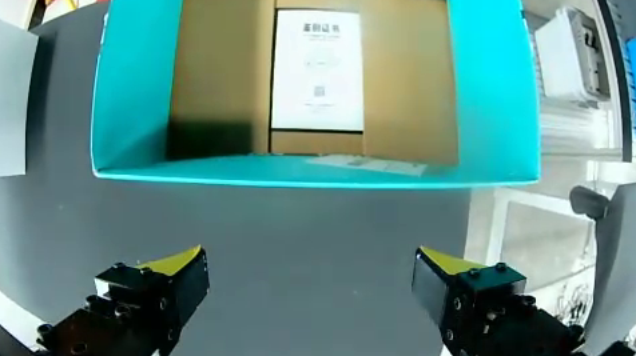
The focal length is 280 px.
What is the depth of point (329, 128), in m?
0.35
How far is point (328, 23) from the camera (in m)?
0.34
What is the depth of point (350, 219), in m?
0.35
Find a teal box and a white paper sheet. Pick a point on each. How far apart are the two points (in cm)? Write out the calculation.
Teal box: pixel (138, 40), depth ~ 24.4 cm
White paper sheet: pixel (320, 71), depth ~ 34.7 cm
Gap across the image ~ 19.8 cm
Depth gap = 34.7 - 24.4 = 10.3 cm
Straight-line distance = sqrt(gap across the image**2 + depth gap**2) = sqrt(19.8**2 + 10.3**2) = 22.3 cm
